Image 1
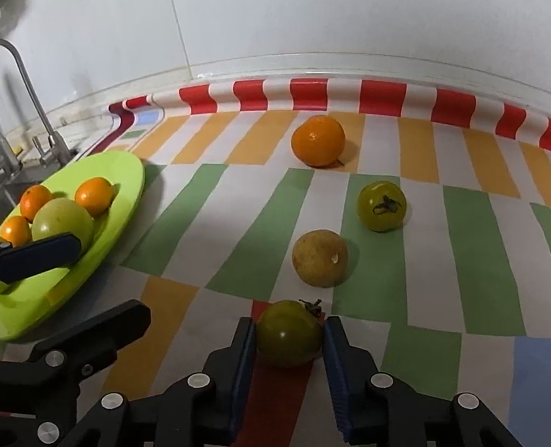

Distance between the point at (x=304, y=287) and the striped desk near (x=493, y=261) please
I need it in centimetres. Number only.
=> 11.4
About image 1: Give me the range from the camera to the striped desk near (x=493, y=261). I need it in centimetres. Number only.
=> 13.6
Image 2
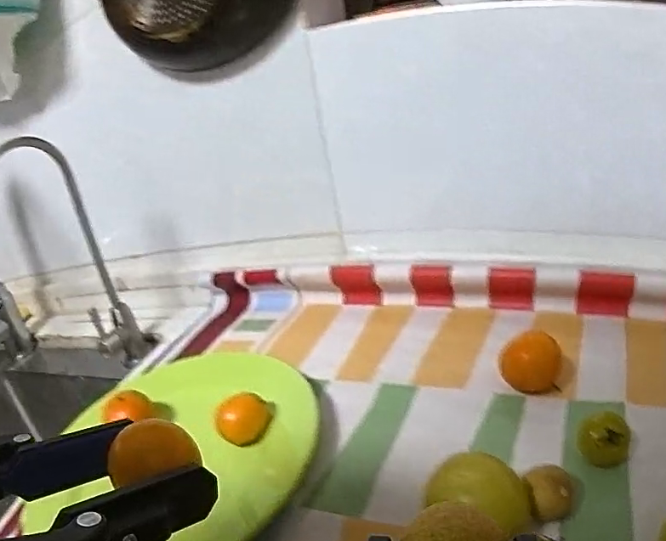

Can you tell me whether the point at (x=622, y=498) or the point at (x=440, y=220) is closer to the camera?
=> point at (x=622, y=498)
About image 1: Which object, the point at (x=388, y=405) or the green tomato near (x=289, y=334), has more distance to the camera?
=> green tomato near (x=289, y=334)
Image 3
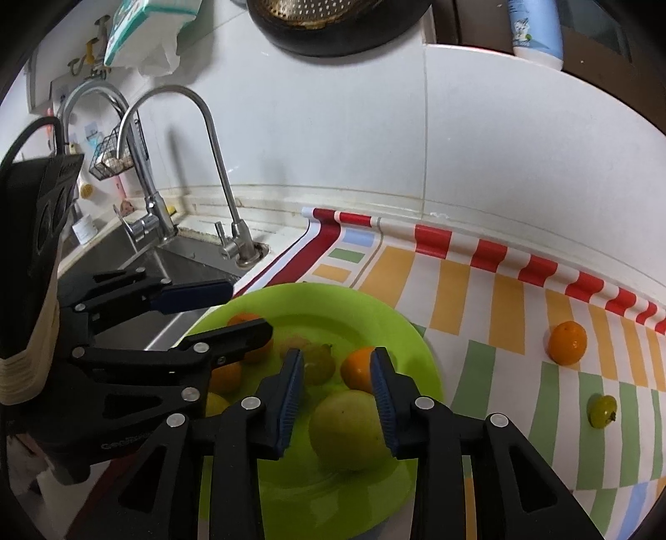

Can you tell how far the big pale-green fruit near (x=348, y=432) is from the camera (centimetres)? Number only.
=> 11.5
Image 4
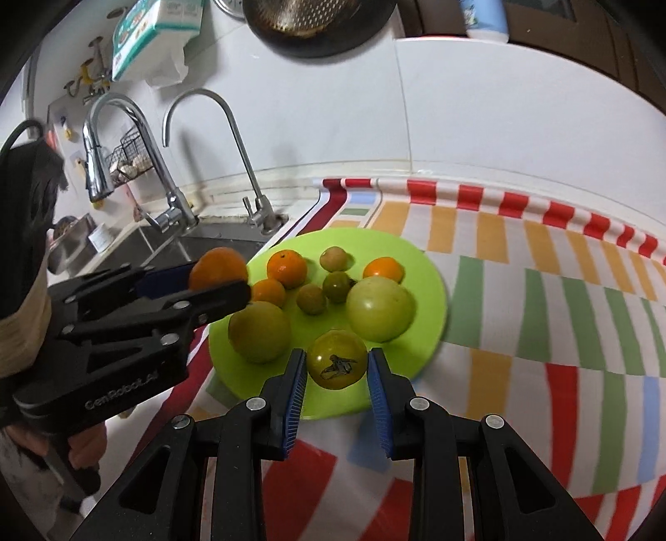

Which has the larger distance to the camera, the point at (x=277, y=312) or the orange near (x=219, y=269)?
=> point at (x=277, y=312)
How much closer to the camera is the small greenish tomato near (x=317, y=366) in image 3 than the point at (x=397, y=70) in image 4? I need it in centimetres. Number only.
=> 6.4
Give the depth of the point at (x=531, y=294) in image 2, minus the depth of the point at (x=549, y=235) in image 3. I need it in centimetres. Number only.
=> 18.0
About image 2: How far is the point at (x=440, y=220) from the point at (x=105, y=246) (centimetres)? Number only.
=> 41.8
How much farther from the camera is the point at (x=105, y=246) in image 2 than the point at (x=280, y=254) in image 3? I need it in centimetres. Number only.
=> 29.1
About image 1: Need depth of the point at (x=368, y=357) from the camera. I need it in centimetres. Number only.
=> 8.6
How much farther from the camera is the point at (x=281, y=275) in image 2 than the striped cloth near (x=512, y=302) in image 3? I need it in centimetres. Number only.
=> 26.3
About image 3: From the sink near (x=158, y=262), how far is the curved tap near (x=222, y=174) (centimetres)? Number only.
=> 25.7
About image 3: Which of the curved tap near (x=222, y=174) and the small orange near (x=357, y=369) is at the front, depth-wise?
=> small orange
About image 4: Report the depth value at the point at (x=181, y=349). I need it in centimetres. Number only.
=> 7.9
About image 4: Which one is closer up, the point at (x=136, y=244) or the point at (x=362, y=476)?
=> point at (x=362, y=476)
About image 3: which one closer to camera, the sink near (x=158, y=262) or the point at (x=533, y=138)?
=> point at (x=533, y=138)
